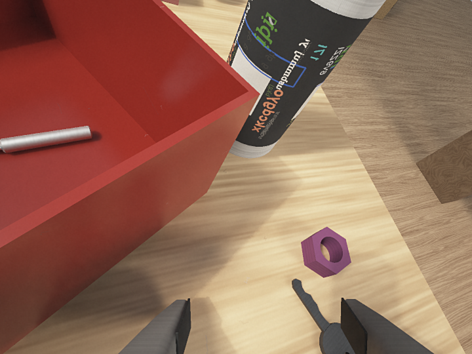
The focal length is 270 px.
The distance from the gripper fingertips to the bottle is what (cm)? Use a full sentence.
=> Measured at the fingertips, my distance to the bottle is 12.0 centimetres.
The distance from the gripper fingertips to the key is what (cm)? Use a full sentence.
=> Measured at the fingertips, my distance to the key is 5.3 centimetres.
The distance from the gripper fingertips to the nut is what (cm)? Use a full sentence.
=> Measured at the fingertips, my distance to the nut is 7.4 centimetres.
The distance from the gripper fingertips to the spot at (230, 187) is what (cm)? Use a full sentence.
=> Measured at the fingertips, my distance to the spot at (230, 187) is 8.1 centimetres.
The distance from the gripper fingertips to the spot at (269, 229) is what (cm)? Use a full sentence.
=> Measured at the fingertips, my distance to the spot at (269, 229) is 5.8 centimetres.
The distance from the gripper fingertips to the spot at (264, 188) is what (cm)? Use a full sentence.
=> Measured at the fingertips, my distance to the spot at (264, 188) is 8.5 centimetres.
